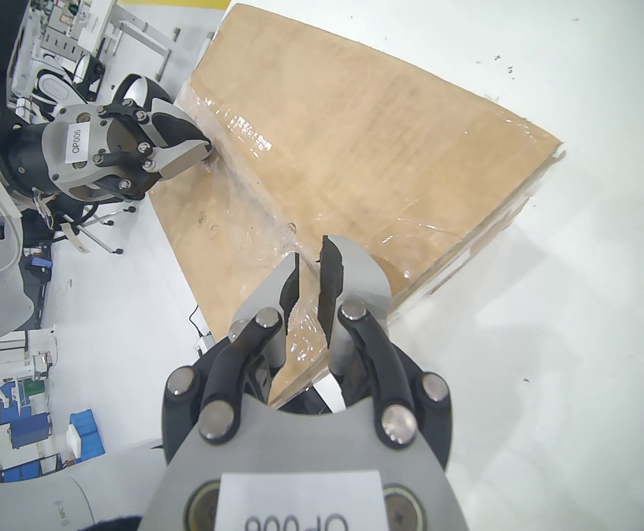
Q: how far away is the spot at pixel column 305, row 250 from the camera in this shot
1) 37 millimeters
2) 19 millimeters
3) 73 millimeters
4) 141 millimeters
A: 4
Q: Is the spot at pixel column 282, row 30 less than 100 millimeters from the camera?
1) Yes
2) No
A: 2
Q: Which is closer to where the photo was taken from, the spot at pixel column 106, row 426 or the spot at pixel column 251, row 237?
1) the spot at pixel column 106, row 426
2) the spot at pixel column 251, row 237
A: 2
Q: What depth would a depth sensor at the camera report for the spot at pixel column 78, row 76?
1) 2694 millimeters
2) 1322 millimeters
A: 1
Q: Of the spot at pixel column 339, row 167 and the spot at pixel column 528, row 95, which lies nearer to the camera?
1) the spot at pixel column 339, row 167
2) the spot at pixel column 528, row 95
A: 1
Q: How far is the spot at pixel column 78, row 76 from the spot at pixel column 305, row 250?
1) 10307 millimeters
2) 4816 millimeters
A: 2
